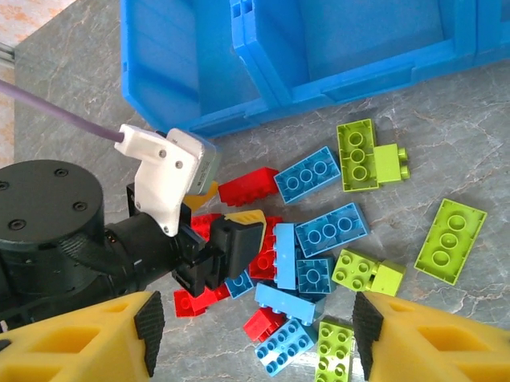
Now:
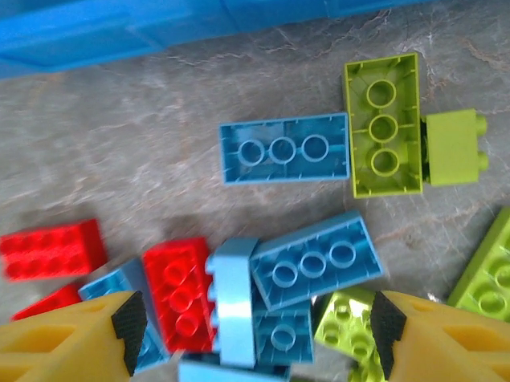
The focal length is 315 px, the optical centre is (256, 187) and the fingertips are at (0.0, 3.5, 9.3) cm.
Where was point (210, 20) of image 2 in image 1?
[278, 111]
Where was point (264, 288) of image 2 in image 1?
[303, 244]
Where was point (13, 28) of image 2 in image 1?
[199, 121]
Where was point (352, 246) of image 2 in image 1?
[350, 219]
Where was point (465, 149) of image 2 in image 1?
[393, 163]
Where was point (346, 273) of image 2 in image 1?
[347, 235]
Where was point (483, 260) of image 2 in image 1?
[435, 233]
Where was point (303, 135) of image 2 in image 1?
[313, 163]
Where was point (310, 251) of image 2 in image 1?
[328, 223]
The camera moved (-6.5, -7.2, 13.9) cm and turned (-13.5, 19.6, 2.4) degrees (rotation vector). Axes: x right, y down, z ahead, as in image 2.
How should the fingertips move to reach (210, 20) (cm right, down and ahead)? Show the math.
In image 1: (278, 111)
Lens distortion: small
Without the rotation = (278, 111) rotated by (13.5, -19.6, -2.4) degrees = (159, 22)
Shift in x = 159 - 210 = -51 px
Pixels from centre = 159 - 256 = -97 px
Depth = (focal length × move right - pixels from centre × move ahead) / shift = (315 × (-6.5) - (-97) × 13.9) / (-51) = (-2047.5 - (-1348.3)) / (-51) = -699.2 / (-51) = 13.7 cm
Right of the camera = (x - centre x) × depth / focal length = (210 - 256) × 13.7 / 315 = -2.0 cm
Down from the camera = (y - centre y) × depth / focal length = (20 - 187) × 13.7 / 315 = -7.3 cm
From the fingertips = (right, down, depth) - fingertips = (-2.0, -7.3, 13.7) - (0.0, 3.5, 9.3) = (-2.0, -10.8, 4.4) cm
Between the fingers? no
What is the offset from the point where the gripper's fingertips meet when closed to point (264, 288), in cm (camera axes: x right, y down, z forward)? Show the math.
In image 1: (303, 244)
Lens distortion: small
Without the rotation = (303, 244) rotated by (13.5, -19.6, -2.4) degrees = (195, 169)
Shift in y = 169 - 288 = -119 px
Pixels from centre = 169 - 187 = -18 px
Depth = (focal length × move down - pixels from centre × move ahead) / shift = (315 × (-7.2) - (-18) × 13.9) / (-119) = (-2268 - (-250.2)) / (-119) = -2017.8 / (-119) = 17.0 cm
Right of the camera = (x - centre x) × depth / focal length = (264 - 256) × 17.0 / 315 = 0.4 cm
Down from the camera = (y - centre y) × depth / focal length = (288 - 187) × 17.0 / 315 = 5.5 cm
From the fingertips = (right, down, depth) - fingertips = (0.4, 5.5, 17.0) - (0.0, 3.5, 9.3) = (0.4, 2.0, 7.7) cm
Between the fingers? no
